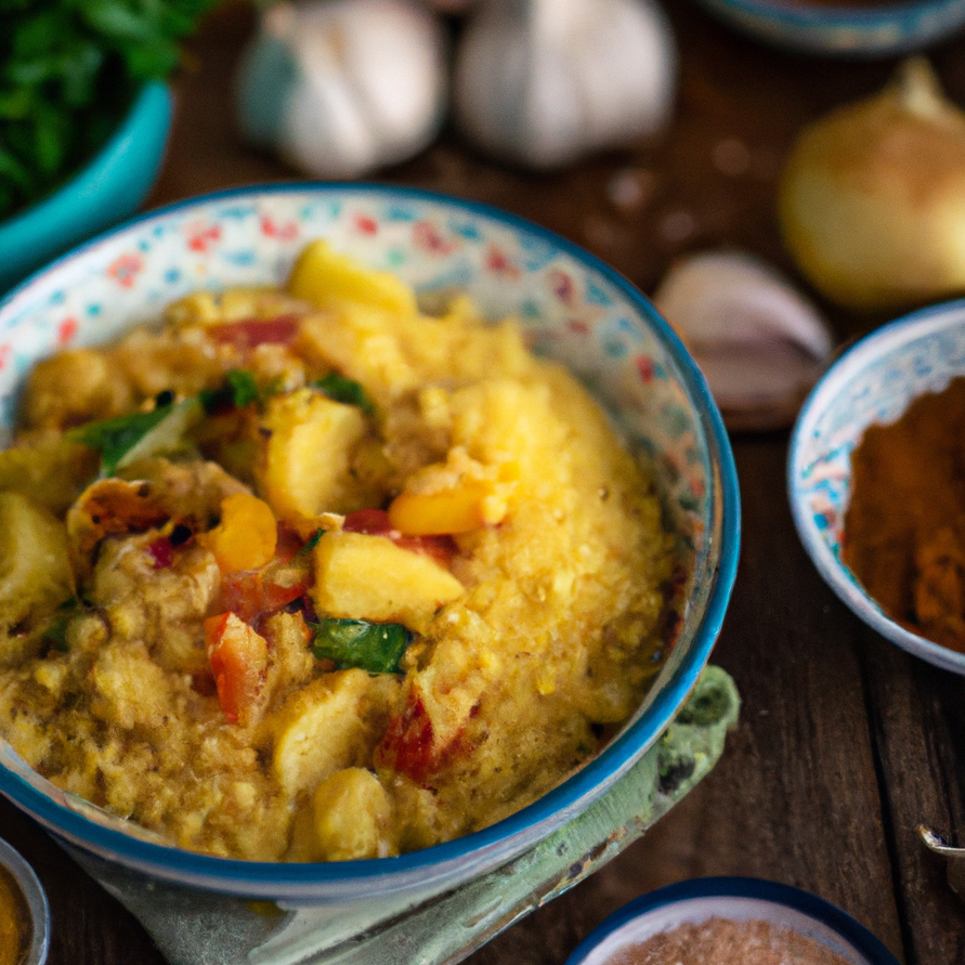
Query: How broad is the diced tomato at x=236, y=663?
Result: around 11 millimetres
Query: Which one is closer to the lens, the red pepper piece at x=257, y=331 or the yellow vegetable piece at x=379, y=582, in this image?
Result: the yellow vegetable piece
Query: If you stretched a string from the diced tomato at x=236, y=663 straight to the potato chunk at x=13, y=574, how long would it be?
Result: around 54 millimetres
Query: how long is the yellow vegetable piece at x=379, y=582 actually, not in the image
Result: around 29 millimetres
